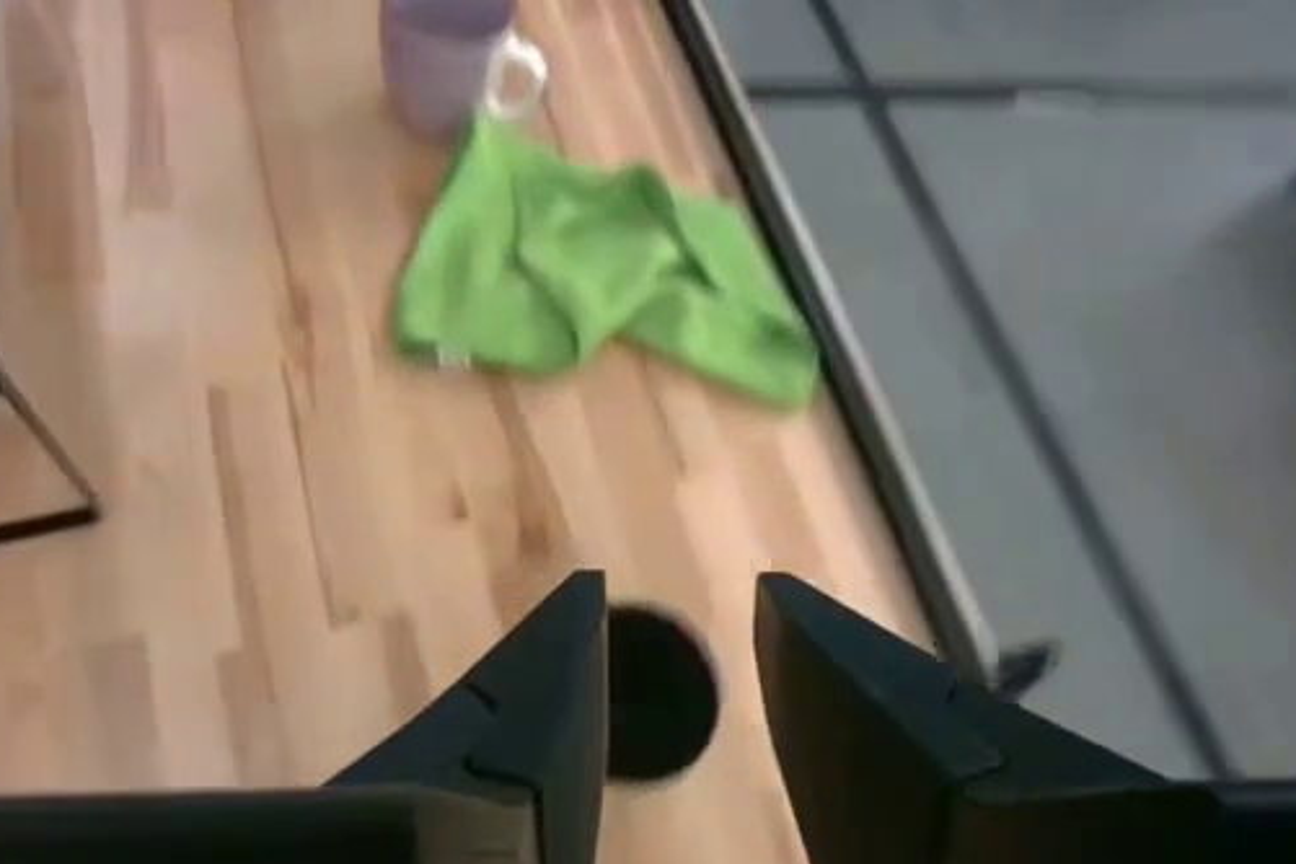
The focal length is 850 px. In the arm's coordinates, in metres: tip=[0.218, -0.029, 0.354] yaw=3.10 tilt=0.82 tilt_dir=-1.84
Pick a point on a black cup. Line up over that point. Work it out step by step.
Black cup: pixel (660, 699)
Where the gripper would land: (474, 790)
Error right in the picture ≈ 0.078 m
Error up in the picture ≈ 0.037 m
Picture right, in the arm's axes = (cos(yaw), sin(yaw)) = (cos(3.10), sin(3.10)) = (-0.999, 0.042)
Picture up, in the arm's axes = (-sin(yaw), cos(yaw)) = (-0.042, -0.999)
Move = error right × picture right + error up × picture up = 0.078 × (-0.999, 0.042) + 0.037 × (-0.042, -0.999) = (-0.079, -0.034) m
Target = tip + move = (0.218, -0.029) + (-0.079, -0.034) = (0.139, -0.063) m
Distance to move = √((-0.079)² + (-0.034)²) = 0.086 m
Lined up before the move (within 0.02 m)? 0.086 ≥ 0.02, so no
